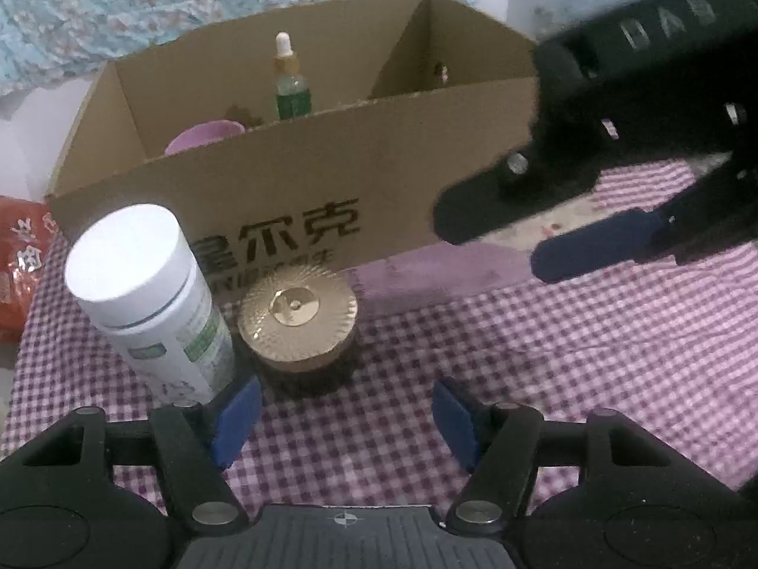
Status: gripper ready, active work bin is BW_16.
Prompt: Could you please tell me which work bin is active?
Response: BW_16

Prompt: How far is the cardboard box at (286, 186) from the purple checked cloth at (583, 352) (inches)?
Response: 7.5 inches.

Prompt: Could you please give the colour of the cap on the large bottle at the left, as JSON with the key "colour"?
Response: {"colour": "white"}

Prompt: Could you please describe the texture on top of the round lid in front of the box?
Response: The lid has fine ridges radiating outward around a smooth round centre.

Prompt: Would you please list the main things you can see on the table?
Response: Cardboard box, bottle, lidded jar, dropper bottle

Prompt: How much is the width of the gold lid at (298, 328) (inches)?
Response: 2.3 inches.

